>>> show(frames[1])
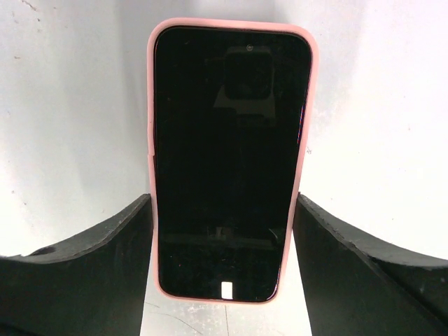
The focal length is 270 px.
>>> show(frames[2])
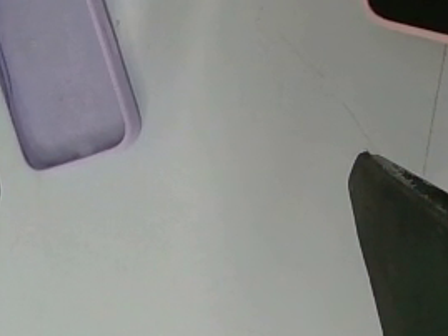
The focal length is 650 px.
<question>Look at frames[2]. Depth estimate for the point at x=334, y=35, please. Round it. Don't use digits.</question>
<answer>twenty-eight centimetres</answer>
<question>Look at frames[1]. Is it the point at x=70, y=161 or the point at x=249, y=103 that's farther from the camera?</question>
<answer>the point at x=70, y=161</answer>
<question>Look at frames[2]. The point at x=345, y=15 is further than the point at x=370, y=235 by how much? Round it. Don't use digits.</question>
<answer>fourteen centimetres</answer>
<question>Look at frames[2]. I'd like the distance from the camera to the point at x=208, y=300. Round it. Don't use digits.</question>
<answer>thirty-three centimetres</answer>
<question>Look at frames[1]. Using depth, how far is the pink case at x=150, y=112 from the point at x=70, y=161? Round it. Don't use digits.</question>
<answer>seven centimetres</answer>
